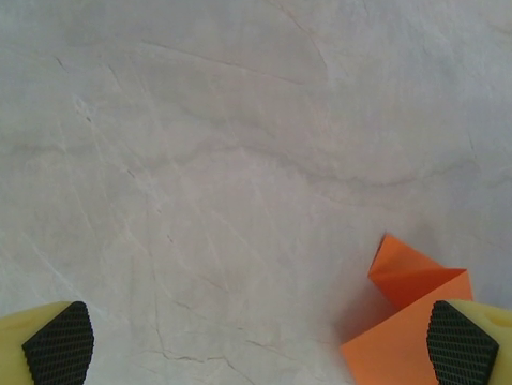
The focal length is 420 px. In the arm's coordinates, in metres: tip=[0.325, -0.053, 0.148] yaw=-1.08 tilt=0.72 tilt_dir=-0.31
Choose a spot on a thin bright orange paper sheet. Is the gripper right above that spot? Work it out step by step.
Thin bright orange paper sheet: at (388, 363)
Going straight down, the gripper lands at: (114, 242)
Gap right in the picture ≈ 0.174 m
Gap up in the picture ≈ -0.095 m
Picture right, in the arm's axes = (cos(yaw), sin(yaw)) = (cos(-1.08), sin(-1.08)) = (0.471, -0.882)
Picture up, in the arm's axes = (-sin(yaw), cos(yaw)) = (0.882, 0.471)
Move = gap right * picture right + gap up * picture up = 0.174 * (0.471, -0.882) + (-0.095) * (0.882, 0.471) = (-0.002, -0.198) m
Goal = tip + move = (0.325, -0.053) + (-0.002, -0.198) = (0.323, -0.251) m
Length of the move = sqrt((-0.002)^2 + (-0.198)^2) = 0.198 m
Lined up (within 0.02 m)? 0.198 >= 0.02, so no
